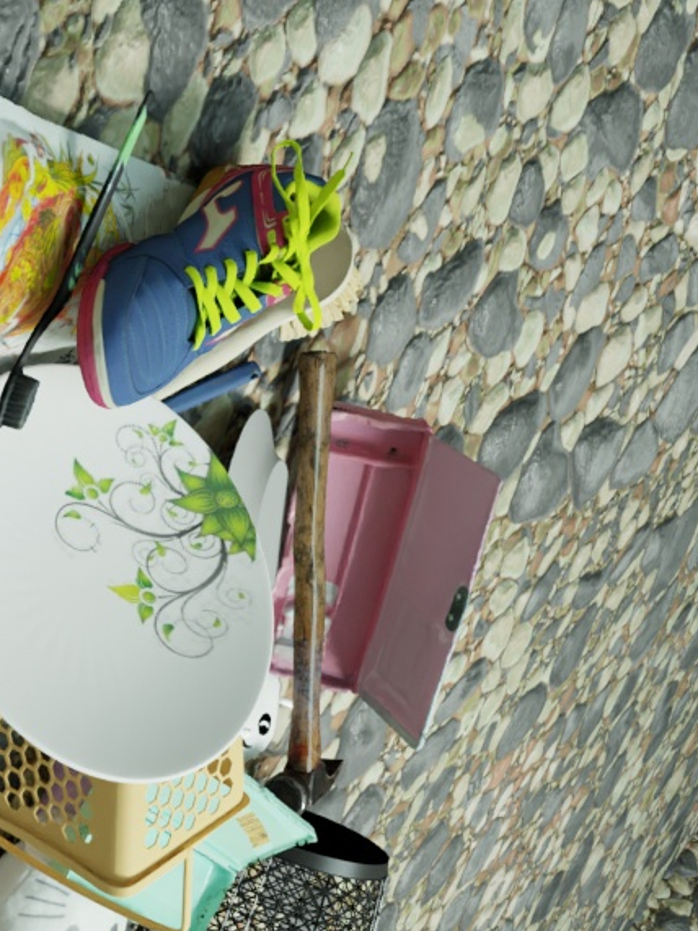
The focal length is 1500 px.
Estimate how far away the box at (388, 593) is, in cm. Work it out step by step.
Edge pixels: (421, 420), (333, 688)
Real span: about 21.4 cm
Span in the image = sqrt((421 - 333)^2 + (688 - 420)^2) = 282 px
Depth = focal length * real span / span in the image = 1500 * 21.4 / 282 = 113.8 cm
